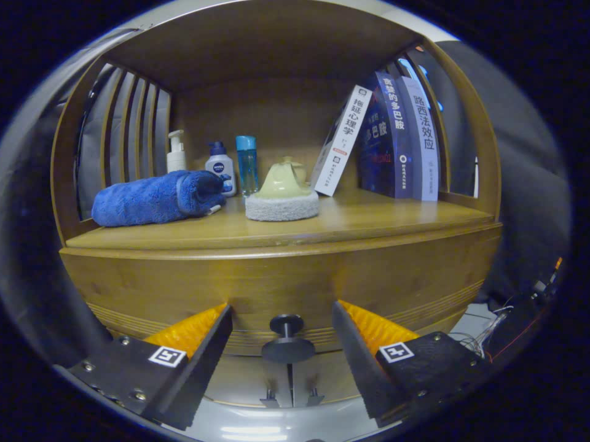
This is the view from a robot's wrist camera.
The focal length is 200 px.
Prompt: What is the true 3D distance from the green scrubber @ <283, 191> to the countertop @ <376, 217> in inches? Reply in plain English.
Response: Estimated: 3.4 inches.

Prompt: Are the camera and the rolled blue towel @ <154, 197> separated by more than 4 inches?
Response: Yes

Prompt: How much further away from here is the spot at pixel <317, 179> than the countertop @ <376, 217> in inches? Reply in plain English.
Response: By about 6.3 inches.

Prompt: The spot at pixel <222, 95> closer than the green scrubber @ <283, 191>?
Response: No

